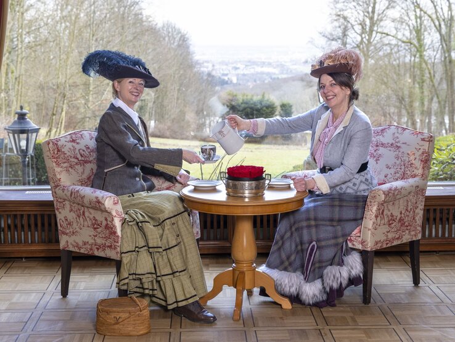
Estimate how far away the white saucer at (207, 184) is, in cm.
319.5
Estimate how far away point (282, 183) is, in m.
3.203
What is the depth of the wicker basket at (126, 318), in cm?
287.5
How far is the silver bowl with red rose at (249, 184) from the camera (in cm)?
299.2
